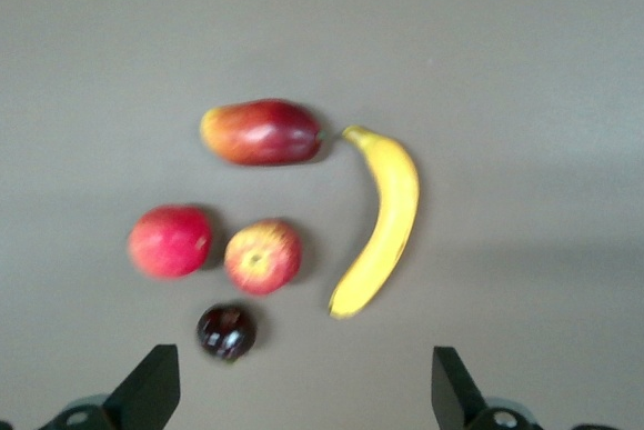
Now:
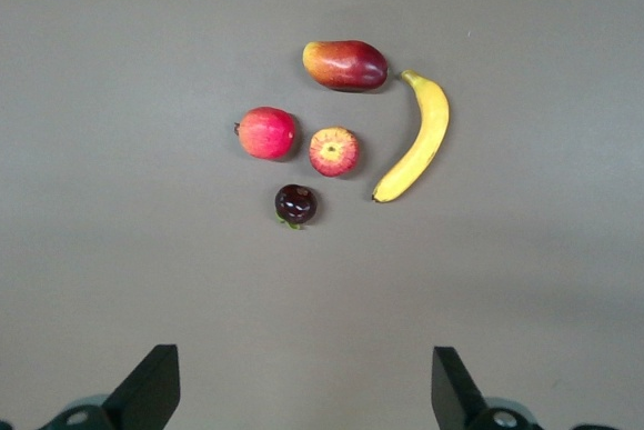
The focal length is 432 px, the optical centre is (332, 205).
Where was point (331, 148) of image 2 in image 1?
[255, 257]
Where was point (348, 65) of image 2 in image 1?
[262, 135]
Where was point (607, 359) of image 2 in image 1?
out of view
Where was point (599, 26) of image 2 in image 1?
[616, 21]
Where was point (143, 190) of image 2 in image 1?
[38, 327]
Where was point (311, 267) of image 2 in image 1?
[267, 406]
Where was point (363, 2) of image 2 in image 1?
[277, 41]
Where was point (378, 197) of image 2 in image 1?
[336, 310]
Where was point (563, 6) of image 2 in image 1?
[559, 0]
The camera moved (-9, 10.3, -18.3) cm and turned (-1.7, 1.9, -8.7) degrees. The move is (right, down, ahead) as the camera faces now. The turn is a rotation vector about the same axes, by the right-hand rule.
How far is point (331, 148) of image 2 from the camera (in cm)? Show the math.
Same point in image 1: (255, 257)
Lens distortion: small
Without the rotation = (255, 257) rotated by (1.7, -1.9, 8.7) degrees = (234, 231)
Shift in x = 234 - 331 = -97 px
Pixels from centre = 234 - 332 = -98 px
Depth = (focal length · move right - pixels from centre · move ahead) / shift = (432 · (-9) - (-98) · (-18.3)) / (-97) = (-3888 - 1793.4) / (-97) = -5681.4 / (-97) = 58.6 cm
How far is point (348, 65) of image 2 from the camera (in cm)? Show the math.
Same point in image 1: (262, 135)
Lens distortion: small
Without the rotation = (262, 135) rotated by (1.7, -1.9, 8.7) degrees = (259, 110)
Shift in x = 259 - 348 = -89 px
Pixels from centre = 259 - 332 = -73 px
Depth = (focal length · move right - pixels from centre · move ahead) / shift = (432 · (-9) - (-73) · (-18.3)) / (-89) = (-3888 - 1335.9) / (-89) = -5223.9 / (-89) = 58.7 cm
